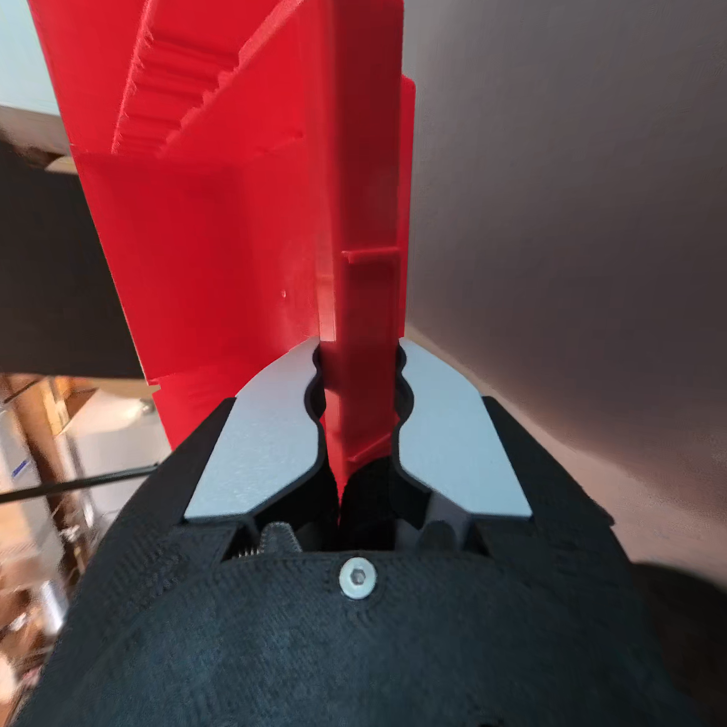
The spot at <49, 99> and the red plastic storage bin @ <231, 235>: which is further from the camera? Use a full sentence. For the spot at <49, 99> versus the red plastic storage bin @ <231, 235>, the deeper object is the spot at <49, 99>.
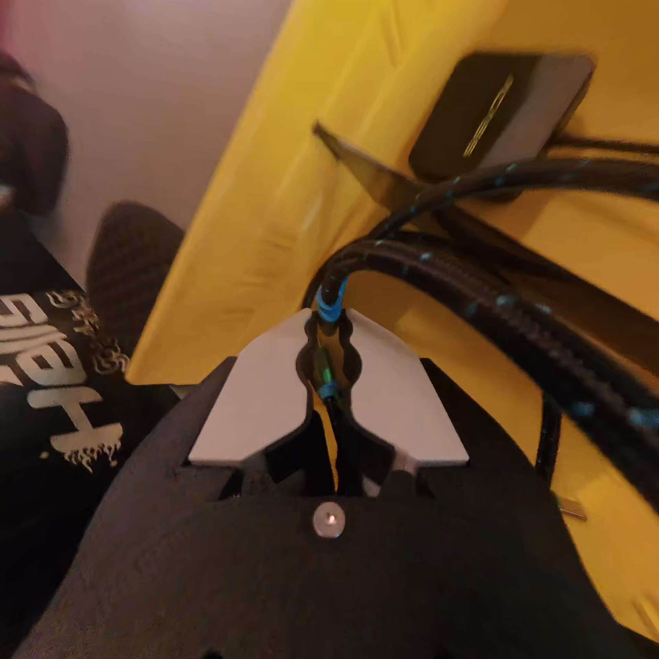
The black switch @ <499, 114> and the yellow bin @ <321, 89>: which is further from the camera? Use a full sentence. For the black switch @ <499, 114> versus the yellow bin @ <321, 89>, the deeper object is the black switch.
